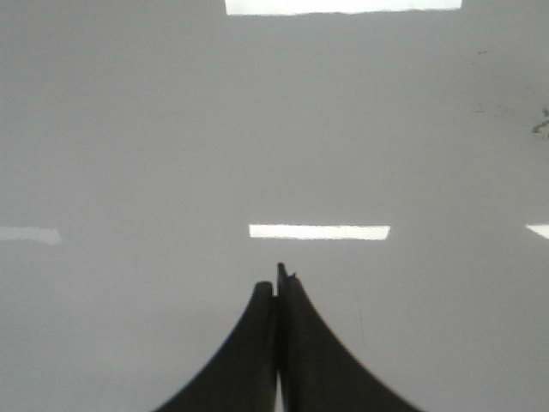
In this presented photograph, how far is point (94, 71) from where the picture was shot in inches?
16.20

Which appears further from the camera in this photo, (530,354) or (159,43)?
(159,43)

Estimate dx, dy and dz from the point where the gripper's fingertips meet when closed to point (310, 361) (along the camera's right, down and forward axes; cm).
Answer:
(0.5, -0.3, -4.3)

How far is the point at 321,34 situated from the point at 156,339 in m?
0.316

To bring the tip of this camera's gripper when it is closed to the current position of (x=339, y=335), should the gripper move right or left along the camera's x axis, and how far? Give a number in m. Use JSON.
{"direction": "right", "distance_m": 0.051}

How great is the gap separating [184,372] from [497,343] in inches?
10.16

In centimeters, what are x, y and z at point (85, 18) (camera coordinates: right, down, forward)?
(-19.1, -17.7, 42.1)

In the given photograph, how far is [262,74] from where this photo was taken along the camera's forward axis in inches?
15.74

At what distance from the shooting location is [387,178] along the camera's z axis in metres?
0.374

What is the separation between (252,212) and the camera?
378 millimetres

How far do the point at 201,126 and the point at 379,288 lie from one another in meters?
0.217

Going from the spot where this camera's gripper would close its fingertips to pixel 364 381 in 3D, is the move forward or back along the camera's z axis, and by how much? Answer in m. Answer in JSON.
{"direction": "back", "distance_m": 0.049}

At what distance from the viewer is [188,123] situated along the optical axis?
396 mm

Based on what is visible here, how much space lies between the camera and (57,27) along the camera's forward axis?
42.2cm

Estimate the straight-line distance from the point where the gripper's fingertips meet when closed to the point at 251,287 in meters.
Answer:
0.255

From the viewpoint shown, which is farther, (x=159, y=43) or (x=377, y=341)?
(x=159, y=43)

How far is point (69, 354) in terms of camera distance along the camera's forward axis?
367 mm

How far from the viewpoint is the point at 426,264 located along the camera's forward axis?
0.358 m

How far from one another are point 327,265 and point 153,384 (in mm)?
177

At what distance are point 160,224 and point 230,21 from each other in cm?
20.6

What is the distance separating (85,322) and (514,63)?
0.448 meters

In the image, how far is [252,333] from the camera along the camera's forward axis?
85mm

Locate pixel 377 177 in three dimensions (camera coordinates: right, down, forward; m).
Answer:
(0.089, -0.017, 0.375)

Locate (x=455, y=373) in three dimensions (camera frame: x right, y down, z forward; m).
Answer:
(0.143, 0.143, 0.342)
